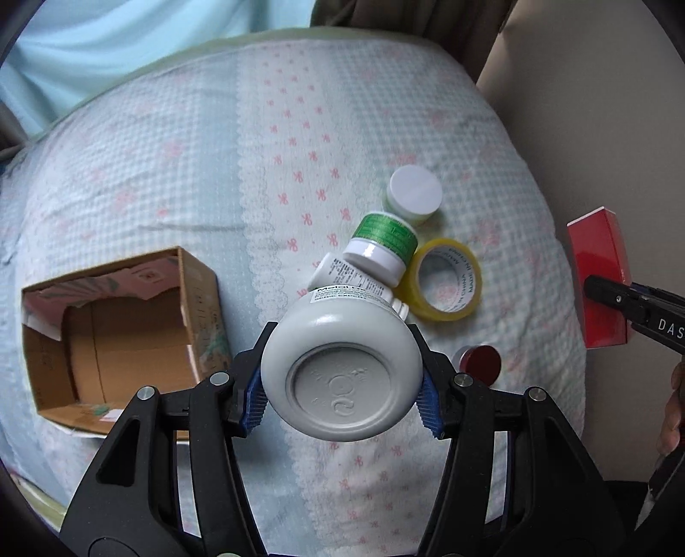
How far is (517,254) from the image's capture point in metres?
0.33

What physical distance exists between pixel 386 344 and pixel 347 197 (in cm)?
27.7

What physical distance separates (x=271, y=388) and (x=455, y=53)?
85.5 centimetres

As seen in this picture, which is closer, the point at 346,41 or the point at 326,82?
the point at 326,82

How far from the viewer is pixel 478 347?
0.26m

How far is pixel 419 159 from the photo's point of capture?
0.35 metres

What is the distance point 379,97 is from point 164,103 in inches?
15.38

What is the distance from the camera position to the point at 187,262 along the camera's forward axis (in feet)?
0.67

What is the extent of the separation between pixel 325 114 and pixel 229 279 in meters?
0.28

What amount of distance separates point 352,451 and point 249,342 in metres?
0.18

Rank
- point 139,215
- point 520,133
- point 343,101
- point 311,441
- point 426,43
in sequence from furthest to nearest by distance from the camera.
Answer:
point 520,133, point 426,43, point 343,101, point 139,215, point 311,441

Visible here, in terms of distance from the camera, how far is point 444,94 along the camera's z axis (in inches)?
15.89

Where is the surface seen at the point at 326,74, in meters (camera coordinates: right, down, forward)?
(-0.030, -0.331, 0.380)

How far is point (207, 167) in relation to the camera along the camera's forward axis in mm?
314

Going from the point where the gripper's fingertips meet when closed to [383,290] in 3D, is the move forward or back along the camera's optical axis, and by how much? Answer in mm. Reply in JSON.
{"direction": "forward", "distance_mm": 136}

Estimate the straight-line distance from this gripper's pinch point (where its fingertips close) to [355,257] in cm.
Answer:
13.7

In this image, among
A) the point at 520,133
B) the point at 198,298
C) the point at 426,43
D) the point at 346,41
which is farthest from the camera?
the point at 520,133

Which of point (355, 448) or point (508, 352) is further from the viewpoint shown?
point (508, 352)

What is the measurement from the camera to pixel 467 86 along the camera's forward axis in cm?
43.3

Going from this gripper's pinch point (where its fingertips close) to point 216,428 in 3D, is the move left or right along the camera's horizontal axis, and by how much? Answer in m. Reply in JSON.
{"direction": "left", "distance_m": 0.032}

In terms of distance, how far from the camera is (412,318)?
30.0 cm

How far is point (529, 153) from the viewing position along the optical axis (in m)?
0.52

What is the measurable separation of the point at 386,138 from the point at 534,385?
434mm

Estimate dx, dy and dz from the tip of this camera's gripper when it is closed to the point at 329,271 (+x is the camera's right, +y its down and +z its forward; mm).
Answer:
(-14, -26, 128)

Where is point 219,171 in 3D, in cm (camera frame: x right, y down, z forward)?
(-16.7, -12.3, 31.5)

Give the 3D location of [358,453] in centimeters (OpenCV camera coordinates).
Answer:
(1.8, 22.3, 24.8)

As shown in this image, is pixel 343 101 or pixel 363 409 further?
pixel 343 101
